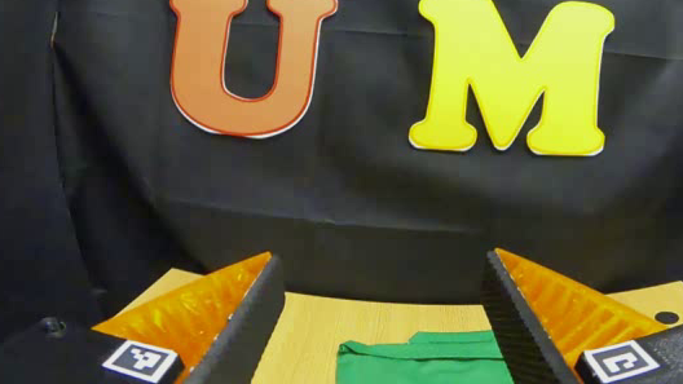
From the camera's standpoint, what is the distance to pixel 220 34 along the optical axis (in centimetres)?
63.7

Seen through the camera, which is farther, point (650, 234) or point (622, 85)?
point (650, 234)

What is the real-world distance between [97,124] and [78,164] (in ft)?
0.34

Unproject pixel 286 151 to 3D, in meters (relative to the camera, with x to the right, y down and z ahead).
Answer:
(-0.092, -0.073, 0.684)

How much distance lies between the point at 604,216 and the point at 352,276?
46.8 cm

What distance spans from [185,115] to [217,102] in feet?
0.23

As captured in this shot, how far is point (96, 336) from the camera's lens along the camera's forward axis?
0.263ft

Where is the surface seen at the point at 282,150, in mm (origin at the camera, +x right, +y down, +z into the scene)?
(-98, -75, 684)

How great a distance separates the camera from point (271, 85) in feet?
2.15

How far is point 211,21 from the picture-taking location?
0.63 meters

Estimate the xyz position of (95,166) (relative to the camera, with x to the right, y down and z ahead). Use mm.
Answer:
(-475, -25, 701)

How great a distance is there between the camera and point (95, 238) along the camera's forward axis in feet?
2.47

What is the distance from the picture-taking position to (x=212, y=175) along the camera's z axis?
2.340 feet

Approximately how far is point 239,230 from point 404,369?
0.39 meters

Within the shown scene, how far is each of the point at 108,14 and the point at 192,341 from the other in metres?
0.74

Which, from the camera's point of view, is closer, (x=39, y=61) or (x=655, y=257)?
(x=39, y=61)

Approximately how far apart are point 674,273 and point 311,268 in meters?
0.74

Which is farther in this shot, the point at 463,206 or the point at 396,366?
the point at 463,206

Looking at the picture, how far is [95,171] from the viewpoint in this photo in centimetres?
70.5

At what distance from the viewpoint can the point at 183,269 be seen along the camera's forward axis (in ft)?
2.60

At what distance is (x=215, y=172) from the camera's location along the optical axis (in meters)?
0.71
